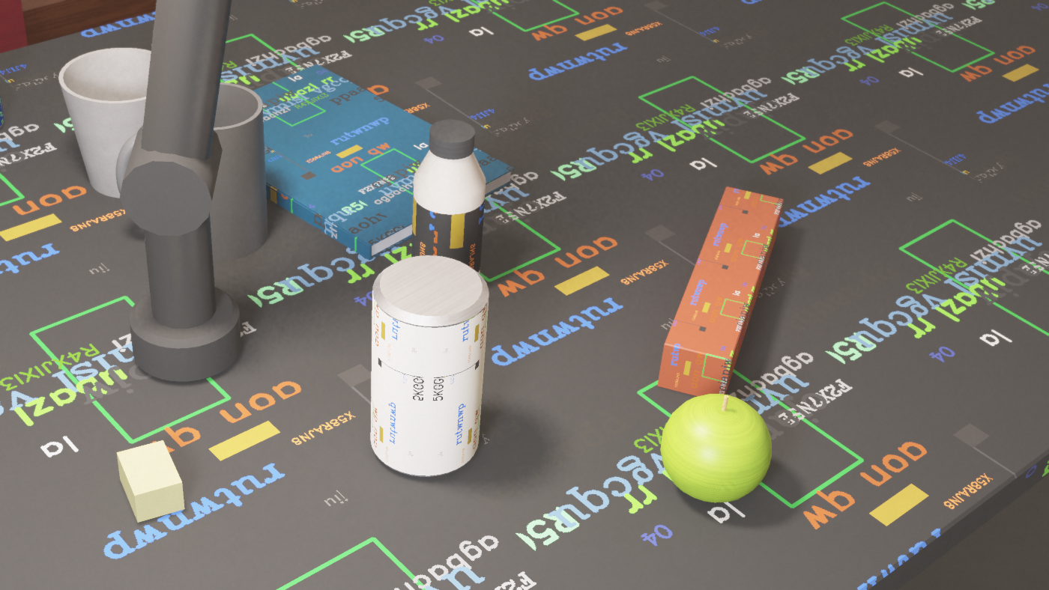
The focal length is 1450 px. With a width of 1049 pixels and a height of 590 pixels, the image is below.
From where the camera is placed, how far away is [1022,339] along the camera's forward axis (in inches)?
40.42

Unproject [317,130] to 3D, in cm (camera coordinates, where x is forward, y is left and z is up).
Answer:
(116.1, 16.6, 13.1)

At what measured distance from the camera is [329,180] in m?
1.104

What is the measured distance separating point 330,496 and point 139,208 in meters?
0.202

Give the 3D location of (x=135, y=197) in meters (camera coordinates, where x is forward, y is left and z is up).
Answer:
(0.843, 0.225, 0.057)

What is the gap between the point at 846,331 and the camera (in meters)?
1.019

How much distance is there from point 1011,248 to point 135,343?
657mm

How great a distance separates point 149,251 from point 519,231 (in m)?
0.304

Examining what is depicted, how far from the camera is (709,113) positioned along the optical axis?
1257mm

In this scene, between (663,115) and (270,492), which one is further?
(663,115)

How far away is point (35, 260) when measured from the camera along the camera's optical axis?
1017 mm

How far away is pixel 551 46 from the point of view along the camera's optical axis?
4.388 ft

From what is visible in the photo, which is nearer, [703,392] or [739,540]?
[739,540]

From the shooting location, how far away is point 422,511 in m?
0.849

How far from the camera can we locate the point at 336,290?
3.330 ft

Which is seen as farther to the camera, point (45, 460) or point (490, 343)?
point (490, 343)

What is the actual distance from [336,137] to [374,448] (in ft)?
1.173
